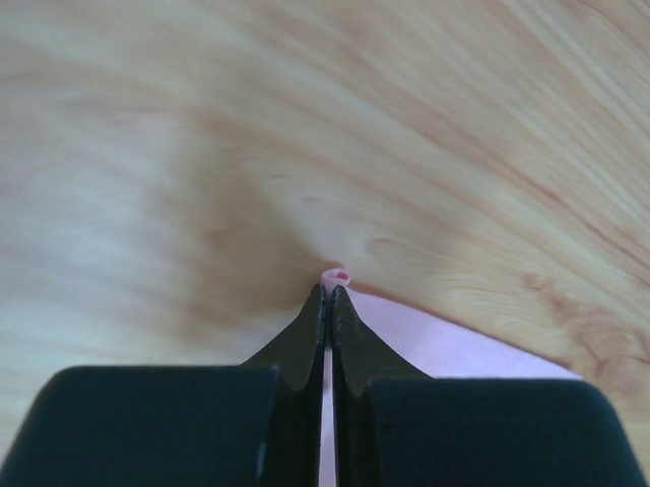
### the depth at the surface at (123, 231)? Measure in cm. Digits only.
12

### How far into the scene is the surface at (209, 199), counting from the camera? Measure in cm. Digits only.
13

### Depth of the surface at (599, 387) from the viewer? Measure in cm. Digits only.
22

